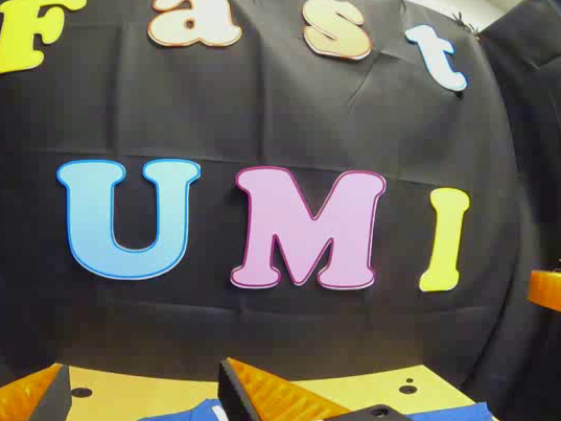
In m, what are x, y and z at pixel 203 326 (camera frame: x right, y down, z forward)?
(-0.174, 0.325, 0.767)

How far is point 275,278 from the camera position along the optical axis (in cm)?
79.7

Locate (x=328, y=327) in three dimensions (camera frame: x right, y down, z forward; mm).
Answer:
(151, 341, 850)

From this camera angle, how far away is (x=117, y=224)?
0.689 m

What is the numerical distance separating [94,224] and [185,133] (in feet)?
1.059

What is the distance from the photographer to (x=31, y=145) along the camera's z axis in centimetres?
61.7

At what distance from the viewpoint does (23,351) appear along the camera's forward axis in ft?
2.036

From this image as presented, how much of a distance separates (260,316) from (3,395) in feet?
2.518

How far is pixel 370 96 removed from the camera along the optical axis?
0.831 m

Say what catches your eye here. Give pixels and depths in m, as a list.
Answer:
- worktop (149, 397): 0.629 m

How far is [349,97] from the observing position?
2.683 feet

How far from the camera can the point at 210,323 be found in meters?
0.771

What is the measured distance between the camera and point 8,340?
1.981ft

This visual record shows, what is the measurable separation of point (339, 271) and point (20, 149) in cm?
86.1

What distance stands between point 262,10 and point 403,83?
43.3 cm
